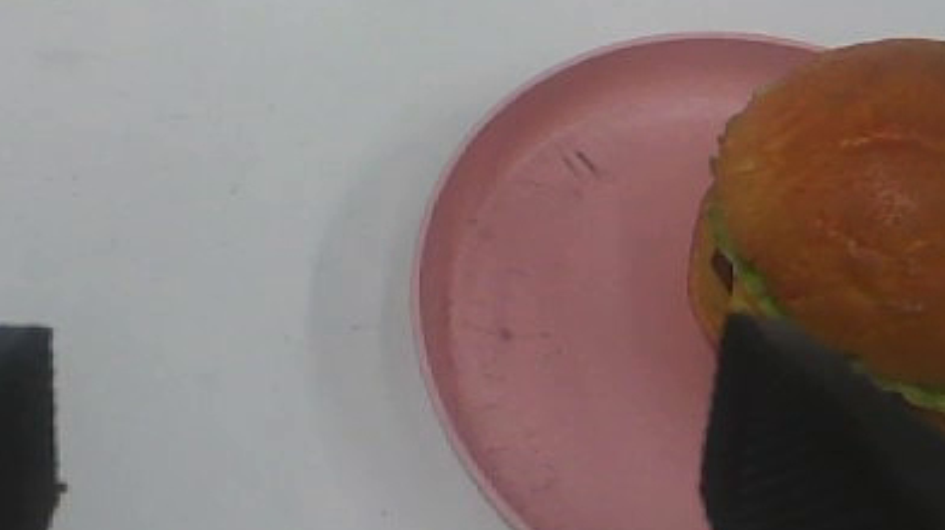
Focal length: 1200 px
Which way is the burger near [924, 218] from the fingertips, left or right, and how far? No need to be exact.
Best guess: 14 cm right.

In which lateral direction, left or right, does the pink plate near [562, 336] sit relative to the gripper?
That's right.

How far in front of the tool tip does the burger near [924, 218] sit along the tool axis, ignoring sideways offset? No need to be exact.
16 cm along the approach axis.

